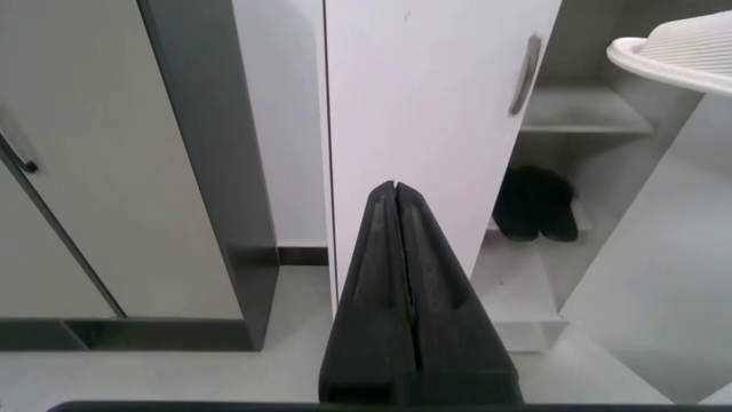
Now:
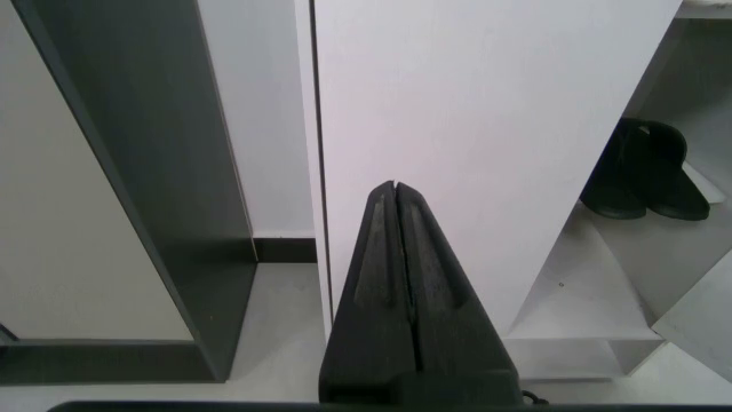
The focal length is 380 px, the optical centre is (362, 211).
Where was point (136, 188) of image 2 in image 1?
[223, 222]
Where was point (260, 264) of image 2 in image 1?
[281, 267]
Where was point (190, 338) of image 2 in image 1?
[241, 317]
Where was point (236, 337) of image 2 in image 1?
[267, 320]
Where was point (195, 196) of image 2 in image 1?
[247, 222]
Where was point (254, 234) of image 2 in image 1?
[278, 243]
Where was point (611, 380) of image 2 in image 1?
[540, 352]
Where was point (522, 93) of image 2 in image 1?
[444, 178]
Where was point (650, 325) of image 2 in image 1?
[558, 311]
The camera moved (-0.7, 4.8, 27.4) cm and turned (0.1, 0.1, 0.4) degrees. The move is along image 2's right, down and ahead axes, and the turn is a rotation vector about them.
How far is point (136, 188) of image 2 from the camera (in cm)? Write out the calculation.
Same point in image 1: (223, 222)
Lens distortion: small
With the camera's turn undone = (223, 222) rotated by (-0.1, -0.1, -0.4) degrees = (222, 224)
Shift in x = 222 - 136 = 86 px
Pixels from centre = 222 - 362 = -140 px
Depth = (focal length * move right - pixels from centre * move ahead) / shift = (380 * (-0.7) - (-140) * 27.4) / 86 = (-266 - (-3836)) / 86 = 3570 / 86 = 41.5 cm
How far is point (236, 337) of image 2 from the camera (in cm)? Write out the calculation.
Same point in image 1: (267, 320)
Lens distortion: small
With the camera's turn undone = (267, 320) rotated by (-0.1, -0.1, -0.4) degrees = (267, 321)
Shift in x = 267 - 236 = 31 px
Pixels from centre = 267 - 362 = -95 px
Depth = (focal length * move right - pixels from centre * move ahead) / shift = (380 * (-0.7) - (-95) * 27.4) / 31 = (-266 - (-2603)) / 31 = 2337 / 31 = 75.4 cm
